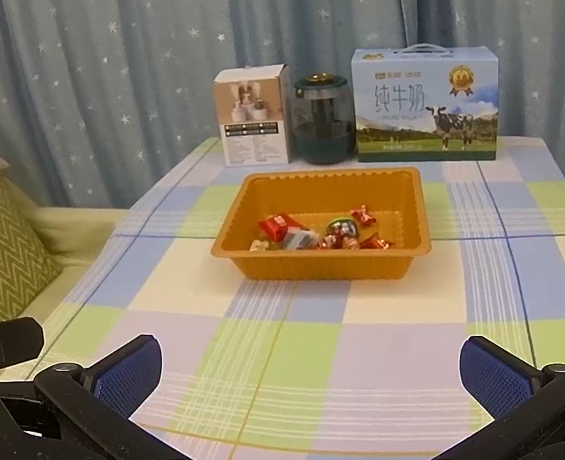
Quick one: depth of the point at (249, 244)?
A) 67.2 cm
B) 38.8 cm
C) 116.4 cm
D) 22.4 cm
A)

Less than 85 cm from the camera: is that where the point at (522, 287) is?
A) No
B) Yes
B)

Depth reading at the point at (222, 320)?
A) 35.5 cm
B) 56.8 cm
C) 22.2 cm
B)

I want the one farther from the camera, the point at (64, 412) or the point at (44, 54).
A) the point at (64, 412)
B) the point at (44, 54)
B)

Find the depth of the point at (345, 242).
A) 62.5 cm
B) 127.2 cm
A)

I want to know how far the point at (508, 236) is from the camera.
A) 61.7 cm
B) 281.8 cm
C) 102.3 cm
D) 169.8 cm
A)

